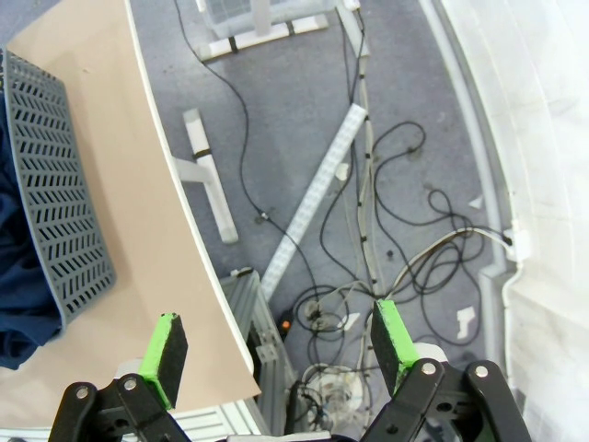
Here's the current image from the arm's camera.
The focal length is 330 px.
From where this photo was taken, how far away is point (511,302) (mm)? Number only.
1153
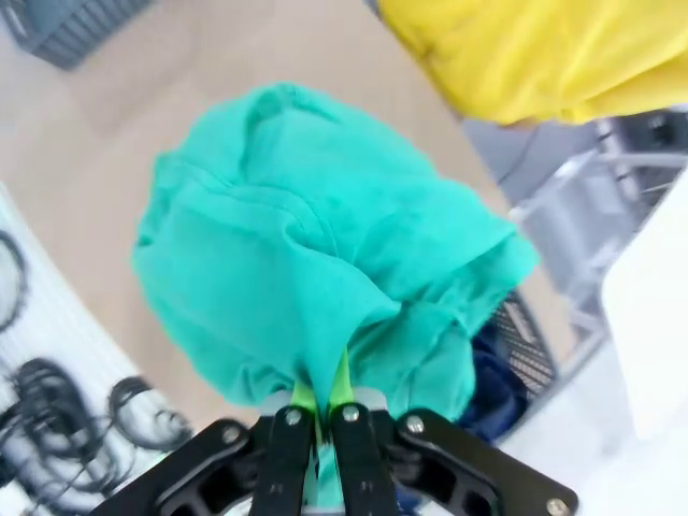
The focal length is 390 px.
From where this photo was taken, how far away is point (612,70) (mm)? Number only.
373
